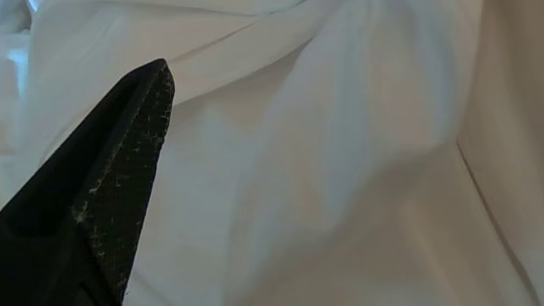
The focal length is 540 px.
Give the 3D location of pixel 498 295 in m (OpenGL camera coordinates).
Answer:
(0.093, -0.058, -0.217)

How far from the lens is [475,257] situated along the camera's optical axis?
0.22 metres

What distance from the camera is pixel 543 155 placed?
0.20 metres

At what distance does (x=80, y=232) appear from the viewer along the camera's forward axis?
0.266 feet

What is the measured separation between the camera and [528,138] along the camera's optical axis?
208mm

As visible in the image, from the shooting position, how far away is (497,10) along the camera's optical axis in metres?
0.21

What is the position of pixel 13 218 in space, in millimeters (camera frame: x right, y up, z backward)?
(-36, -9, -83)

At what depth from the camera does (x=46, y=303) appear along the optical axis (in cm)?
7.2

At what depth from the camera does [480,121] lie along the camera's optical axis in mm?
217

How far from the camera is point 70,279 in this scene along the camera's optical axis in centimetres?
7.8

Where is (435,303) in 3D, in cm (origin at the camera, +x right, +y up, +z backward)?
(6.7, -6.2, -22.1)

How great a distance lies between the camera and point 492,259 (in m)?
0.22
